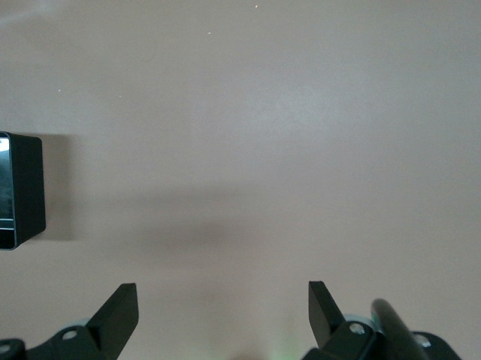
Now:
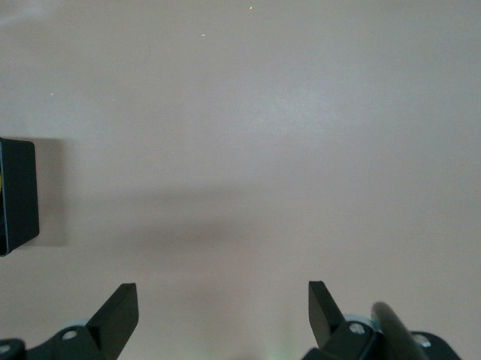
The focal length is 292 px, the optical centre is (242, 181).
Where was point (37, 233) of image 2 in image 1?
[44, 228]
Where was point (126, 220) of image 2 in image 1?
[131, 216]
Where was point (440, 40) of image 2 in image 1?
[444, 38]
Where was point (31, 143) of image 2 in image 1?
[39, 139]
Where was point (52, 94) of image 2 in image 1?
[59, 90]
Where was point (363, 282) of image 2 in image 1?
[366, 278]
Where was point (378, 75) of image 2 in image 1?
[382, 73]
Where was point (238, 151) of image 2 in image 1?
[243, 148]
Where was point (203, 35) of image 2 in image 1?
[209, 33]
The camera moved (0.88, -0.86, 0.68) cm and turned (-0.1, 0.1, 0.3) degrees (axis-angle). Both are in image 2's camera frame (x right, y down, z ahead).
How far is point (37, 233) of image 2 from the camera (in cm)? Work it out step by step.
In image 1: (44, 228)
Lens distortion: small
With the camera's turn undone = (44, 228) rotated by (0.1, -0.1, -0.3) degrees = (44, 229)
Shift in x = 44 - 37 = 7 px, too small to triangulate
Estimated depth ≈ 66.3 cm
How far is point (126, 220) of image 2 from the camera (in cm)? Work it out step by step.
In image 1: (131, 216)
Lens distortion: small
With the camera's turn undone = (131, 216) rotated by (0.1, -0.1, -0.3) degrees = (131, 216)
Shift in x = 131 - 126 = 5 px, too small to triangulate
Estimated depth ≈ 66.2 cm
